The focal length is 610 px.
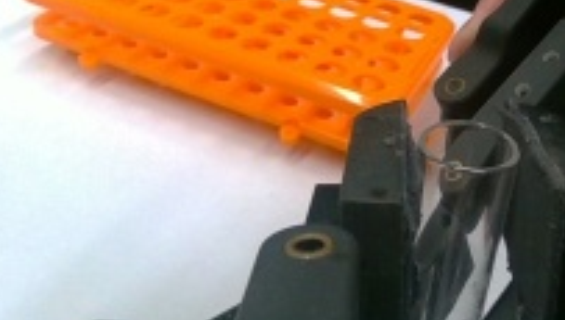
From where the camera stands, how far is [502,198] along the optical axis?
3.40 inches

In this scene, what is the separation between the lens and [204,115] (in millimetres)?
368

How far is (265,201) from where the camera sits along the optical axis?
316 millimetres

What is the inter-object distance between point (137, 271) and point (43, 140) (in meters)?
0.11

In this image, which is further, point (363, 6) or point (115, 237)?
point (363, 6)

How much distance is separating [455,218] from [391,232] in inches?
0.51

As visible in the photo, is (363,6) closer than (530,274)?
No

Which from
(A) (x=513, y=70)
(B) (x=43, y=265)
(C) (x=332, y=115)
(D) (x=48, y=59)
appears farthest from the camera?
(D) (x=48, y=59)

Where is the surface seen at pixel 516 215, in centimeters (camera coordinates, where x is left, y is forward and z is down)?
(-3.6, 8.8, 0.9)

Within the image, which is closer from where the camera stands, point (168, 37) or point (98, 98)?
point (168, 37)

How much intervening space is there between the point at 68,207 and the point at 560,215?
274 millimetres

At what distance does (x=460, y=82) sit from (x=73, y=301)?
7.97 inches

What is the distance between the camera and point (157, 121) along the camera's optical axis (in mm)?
364

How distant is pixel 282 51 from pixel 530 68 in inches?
8.91

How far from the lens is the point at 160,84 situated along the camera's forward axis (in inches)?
15.32

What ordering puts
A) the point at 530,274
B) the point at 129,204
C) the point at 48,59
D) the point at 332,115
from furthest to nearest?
the point at 48,59, the point at 332,115, the point at 129,204, the point at 530,274

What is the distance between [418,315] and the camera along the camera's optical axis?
0.09 m

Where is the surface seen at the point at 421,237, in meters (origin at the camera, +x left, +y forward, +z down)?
(-0.020, 0.086, 0.011)

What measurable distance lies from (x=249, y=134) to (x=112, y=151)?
2.84 inches

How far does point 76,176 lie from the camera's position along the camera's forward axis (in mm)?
327

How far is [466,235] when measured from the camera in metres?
0.09

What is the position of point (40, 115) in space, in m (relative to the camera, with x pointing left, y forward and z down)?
(0.132, 0.365, -0.025)

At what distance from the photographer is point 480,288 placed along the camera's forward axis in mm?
89
